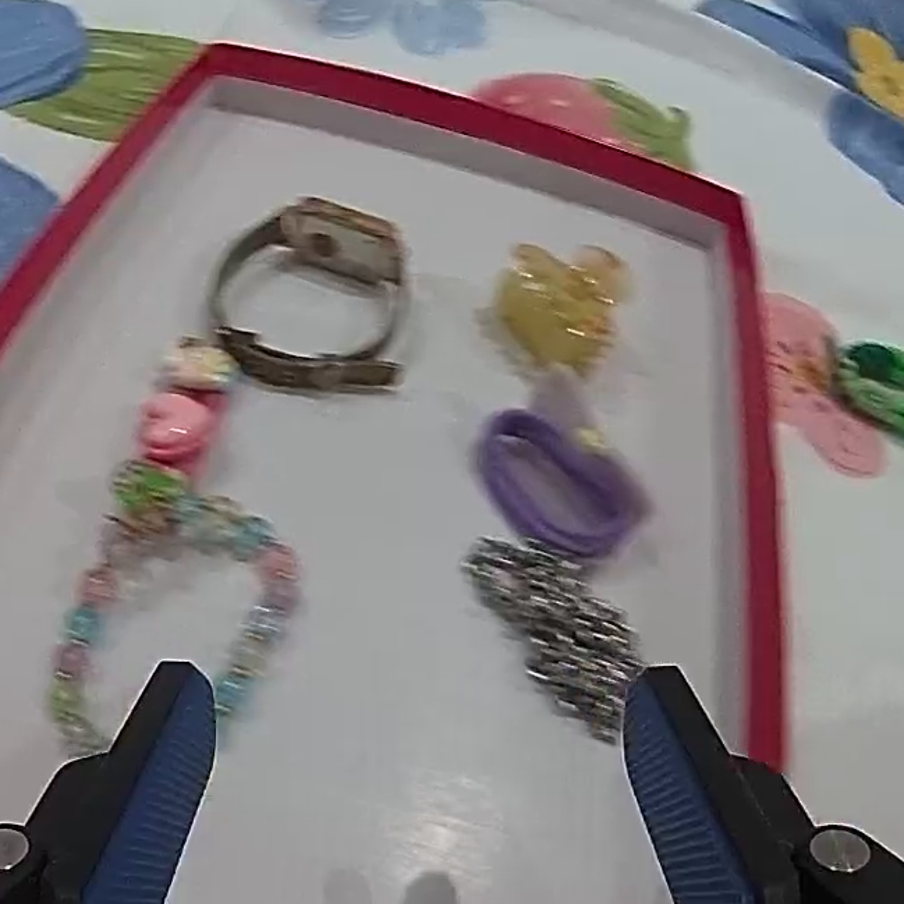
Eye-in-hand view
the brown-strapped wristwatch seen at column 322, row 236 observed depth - 25.6 cm.
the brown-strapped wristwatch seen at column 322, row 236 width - 5.9 cm.
